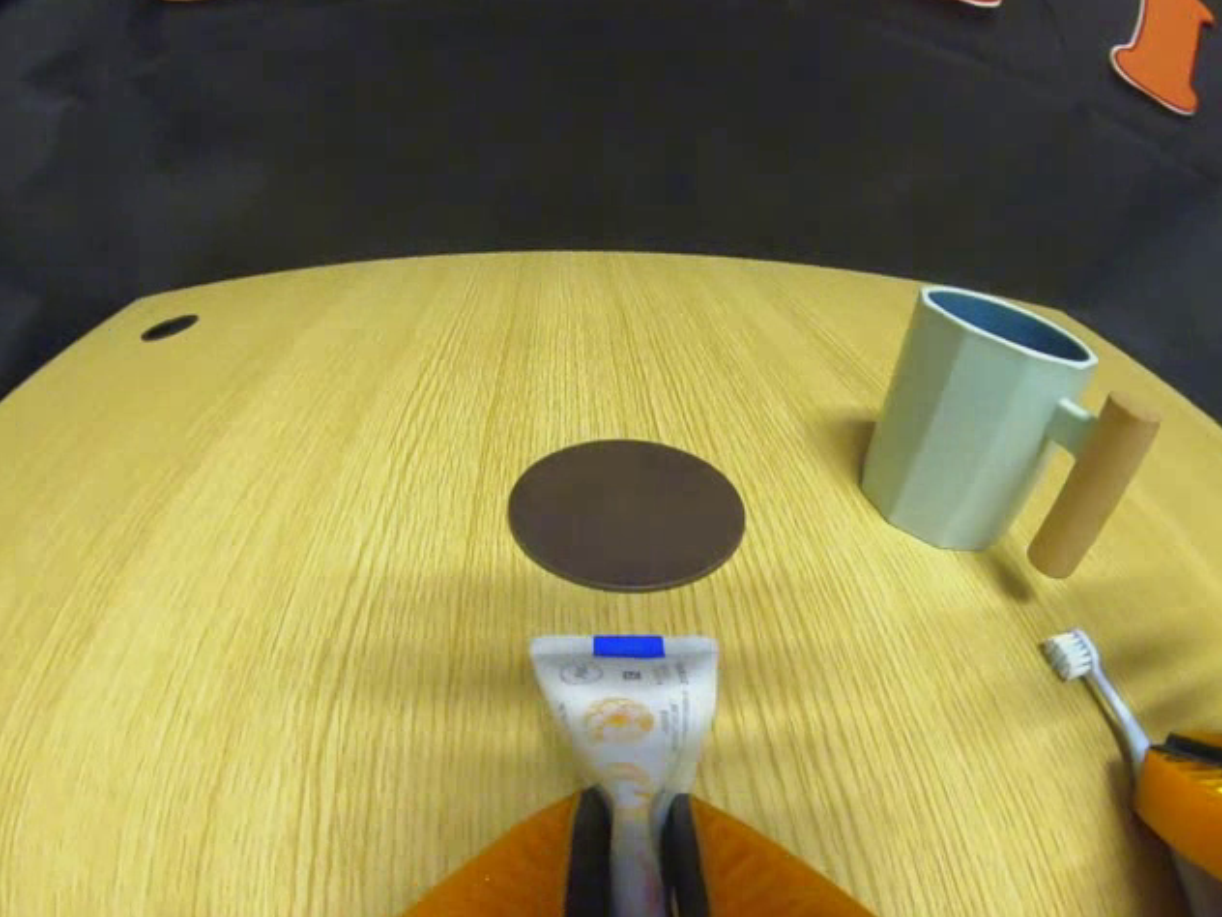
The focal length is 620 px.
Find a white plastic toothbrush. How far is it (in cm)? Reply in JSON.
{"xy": [1099, 695], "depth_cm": 17.8}
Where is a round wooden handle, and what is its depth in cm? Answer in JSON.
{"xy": [1095, 490], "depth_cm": 16.9}
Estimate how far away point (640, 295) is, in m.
0.430
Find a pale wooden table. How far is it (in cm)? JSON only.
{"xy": [171, 608], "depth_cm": 18.4}
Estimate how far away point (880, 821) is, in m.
0.149
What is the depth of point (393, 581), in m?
0.206
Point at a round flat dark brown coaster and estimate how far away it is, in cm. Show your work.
Location: (625, 513)
Edges: (507, 516), (745, 516)
Span in pixels = 745 - 507 = 238 px
True span: about 9.3 cm
Depth = focal length * true span / span in pixels = 620 * 9.3 / 238 = 24.2 cm
